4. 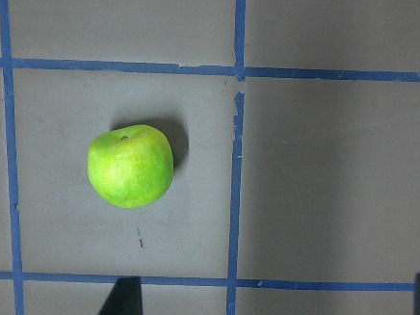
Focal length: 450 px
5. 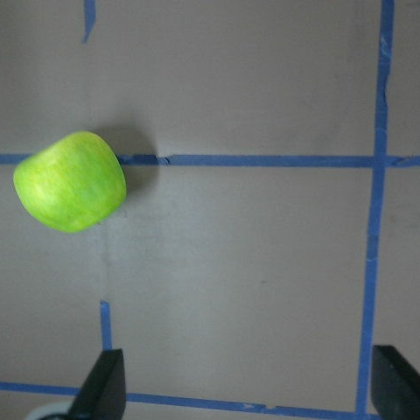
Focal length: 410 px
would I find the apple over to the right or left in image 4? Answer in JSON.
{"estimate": "left"}
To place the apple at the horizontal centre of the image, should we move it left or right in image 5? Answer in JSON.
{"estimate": "right"}
